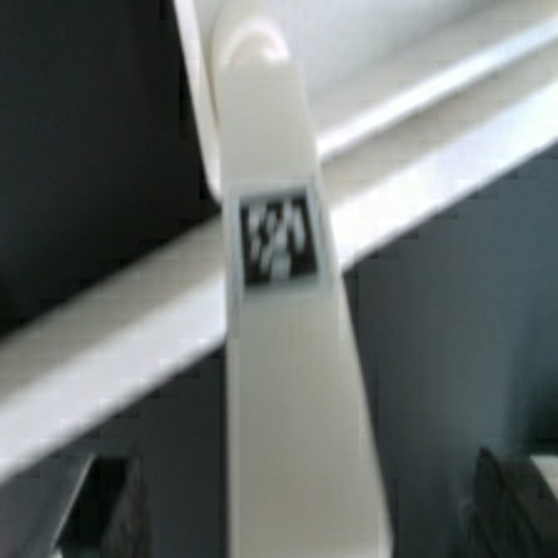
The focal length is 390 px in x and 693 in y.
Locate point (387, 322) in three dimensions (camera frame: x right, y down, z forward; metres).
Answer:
(0.071, 0.018, 0.269)

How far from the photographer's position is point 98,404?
0.193 m

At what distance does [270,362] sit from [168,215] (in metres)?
0.130

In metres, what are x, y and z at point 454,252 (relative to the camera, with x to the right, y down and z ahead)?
(0.115, -0.008, 0.265)

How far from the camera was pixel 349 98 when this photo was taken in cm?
19.3

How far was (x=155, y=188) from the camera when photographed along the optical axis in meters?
0.200

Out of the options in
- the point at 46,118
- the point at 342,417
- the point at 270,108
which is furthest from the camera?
the point at 46,118

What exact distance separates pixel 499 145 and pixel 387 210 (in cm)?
6.3

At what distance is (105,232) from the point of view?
20.0 centimetres

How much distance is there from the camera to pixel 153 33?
0.177 m

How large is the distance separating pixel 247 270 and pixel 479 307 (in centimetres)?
23.9

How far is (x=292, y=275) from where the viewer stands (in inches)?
4.06

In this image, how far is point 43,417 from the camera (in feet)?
0.617

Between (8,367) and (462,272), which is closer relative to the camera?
(8,367)

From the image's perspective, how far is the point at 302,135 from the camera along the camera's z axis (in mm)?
128

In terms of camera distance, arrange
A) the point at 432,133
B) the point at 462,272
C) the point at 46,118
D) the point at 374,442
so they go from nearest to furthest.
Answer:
the point at 46,118, the point at 432,133, the point at 462,272, the point at 374,442

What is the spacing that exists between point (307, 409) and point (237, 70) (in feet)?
0.281

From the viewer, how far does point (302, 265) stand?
0.105 metres

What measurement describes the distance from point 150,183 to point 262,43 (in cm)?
7.3

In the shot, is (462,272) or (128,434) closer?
(128,434)

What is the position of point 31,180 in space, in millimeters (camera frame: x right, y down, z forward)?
(-117, -25, 184)

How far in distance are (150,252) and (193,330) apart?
3.7 centimetres

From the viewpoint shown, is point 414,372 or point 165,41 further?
point 414,372
